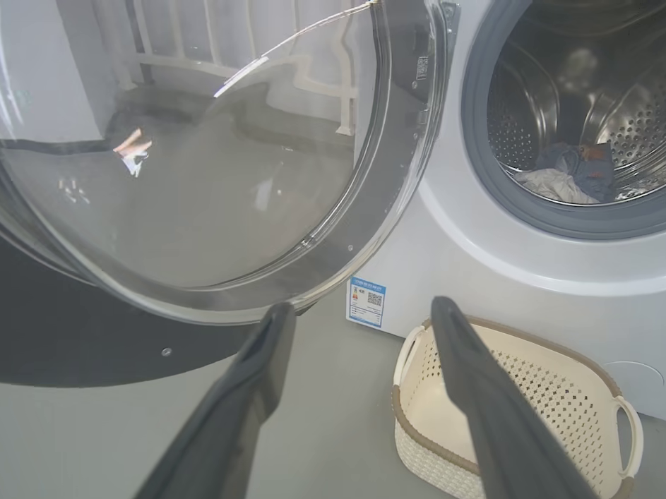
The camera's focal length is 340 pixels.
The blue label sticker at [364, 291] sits 60.3 cm from the camera.
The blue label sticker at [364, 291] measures 6.5 cm across.
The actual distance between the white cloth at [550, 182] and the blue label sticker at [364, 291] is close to 35.8 cm.
